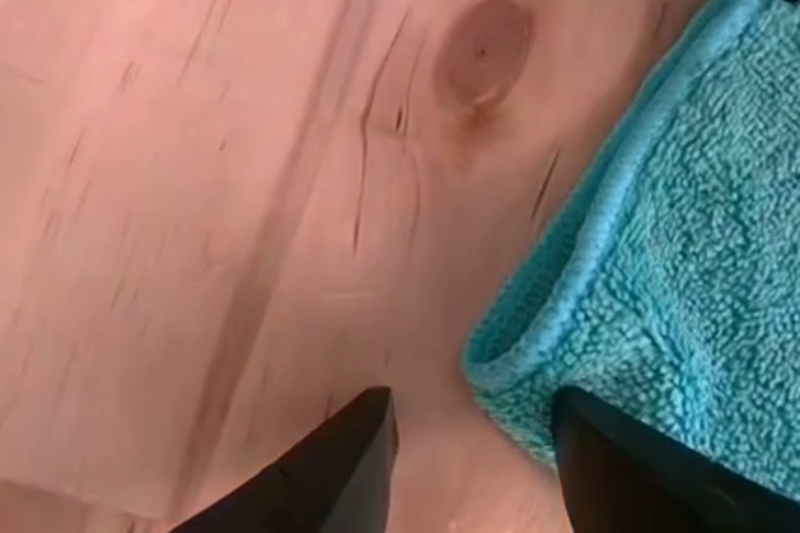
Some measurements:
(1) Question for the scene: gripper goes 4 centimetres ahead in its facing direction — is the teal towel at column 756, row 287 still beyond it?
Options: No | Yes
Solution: No
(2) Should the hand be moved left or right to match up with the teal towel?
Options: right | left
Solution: right
